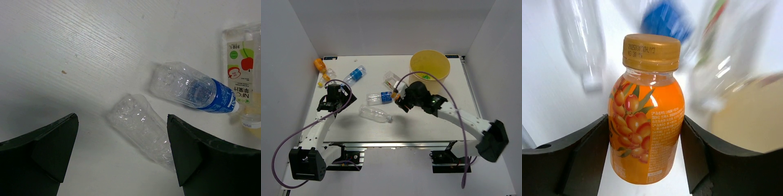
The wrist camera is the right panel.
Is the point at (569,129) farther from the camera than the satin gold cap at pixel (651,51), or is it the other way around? the point at (569,129)
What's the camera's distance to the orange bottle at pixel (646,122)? approximately 10.0 cm
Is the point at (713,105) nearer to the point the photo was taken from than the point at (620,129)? no
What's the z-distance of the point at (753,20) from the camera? approximately 33.5 cm
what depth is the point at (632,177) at approximately 12.1 cm
